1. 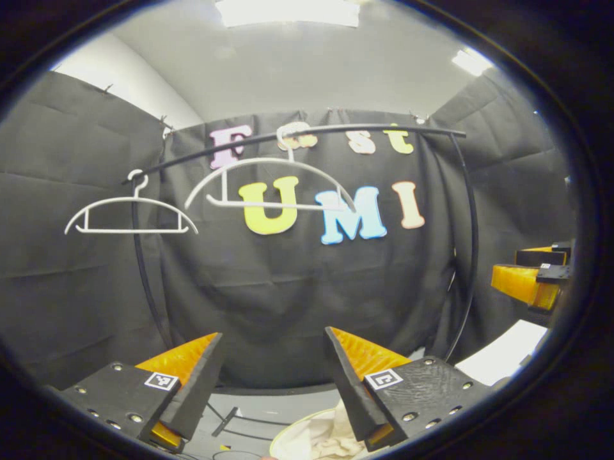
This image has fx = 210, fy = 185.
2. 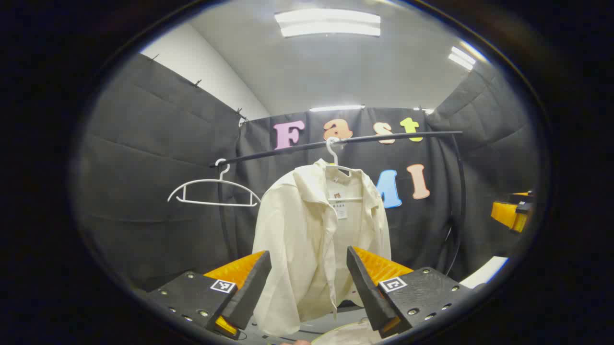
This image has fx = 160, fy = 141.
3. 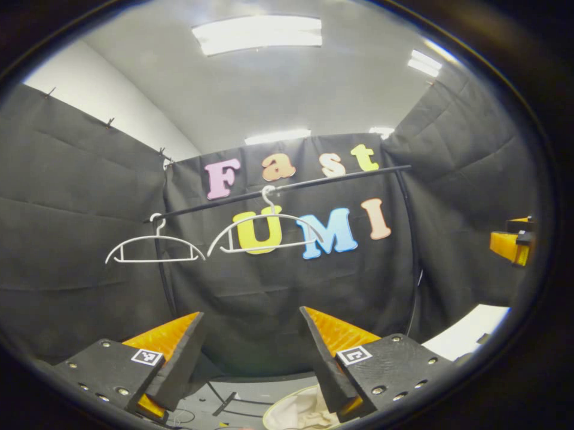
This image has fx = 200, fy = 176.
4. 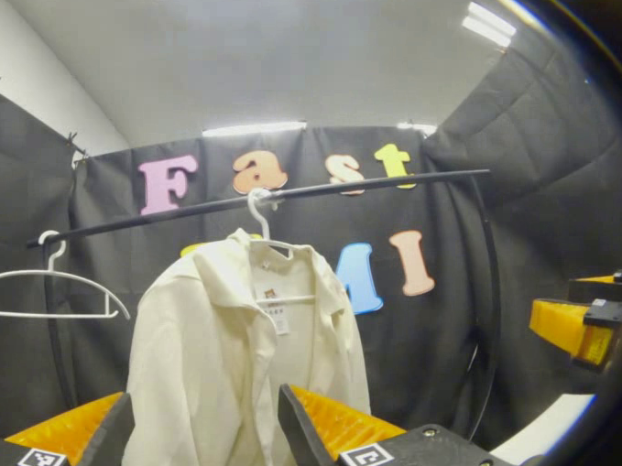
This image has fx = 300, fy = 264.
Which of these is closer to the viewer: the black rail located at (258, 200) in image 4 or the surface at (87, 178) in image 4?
The black rail located at (258, 200) in image 4
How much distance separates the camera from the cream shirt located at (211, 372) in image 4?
11.7 in
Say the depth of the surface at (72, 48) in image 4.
50.8 in
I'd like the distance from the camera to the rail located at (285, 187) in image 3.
22.3 in
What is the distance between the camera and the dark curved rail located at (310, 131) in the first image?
15.5 in
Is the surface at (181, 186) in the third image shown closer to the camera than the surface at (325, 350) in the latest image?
No
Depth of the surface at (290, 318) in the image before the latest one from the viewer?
37.3 in
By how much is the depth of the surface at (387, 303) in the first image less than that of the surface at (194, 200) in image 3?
14.2 in
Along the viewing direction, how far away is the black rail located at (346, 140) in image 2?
16.8 in
